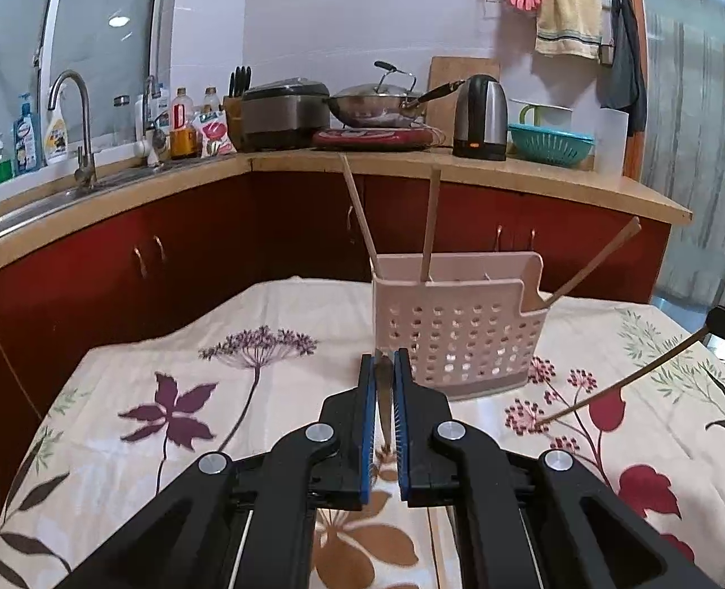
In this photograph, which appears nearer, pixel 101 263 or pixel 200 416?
pixel 200 416

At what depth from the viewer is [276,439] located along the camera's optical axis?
0.313 metres

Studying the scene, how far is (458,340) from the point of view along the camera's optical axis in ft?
1.047

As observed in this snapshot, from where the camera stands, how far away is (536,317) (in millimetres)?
321

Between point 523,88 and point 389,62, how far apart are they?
1.689ft

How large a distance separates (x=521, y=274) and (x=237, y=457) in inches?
13.83

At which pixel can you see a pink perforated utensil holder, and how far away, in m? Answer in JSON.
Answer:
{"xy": [454, 345], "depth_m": 0.326}

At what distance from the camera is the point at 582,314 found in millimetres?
501

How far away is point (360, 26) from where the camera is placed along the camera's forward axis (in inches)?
42.38

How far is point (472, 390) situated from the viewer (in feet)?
1.170

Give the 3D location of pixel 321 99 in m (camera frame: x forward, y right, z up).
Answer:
(0.995, -0.140, 0.633)

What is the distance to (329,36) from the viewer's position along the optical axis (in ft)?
3.743

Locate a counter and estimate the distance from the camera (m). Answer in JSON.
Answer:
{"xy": [493, 170], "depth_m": 0.645}

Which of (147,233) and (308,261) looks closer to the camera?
(147,233)

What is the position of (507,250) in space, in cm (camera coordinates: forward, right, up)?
(70.6, 31.6, 9.5)

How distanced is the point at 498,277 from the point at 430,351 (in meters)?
0.115

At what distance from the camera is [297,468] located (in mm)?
69

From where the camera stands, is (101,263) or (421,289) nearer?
(421,289)

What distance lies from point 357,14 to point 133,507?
61.74 inches
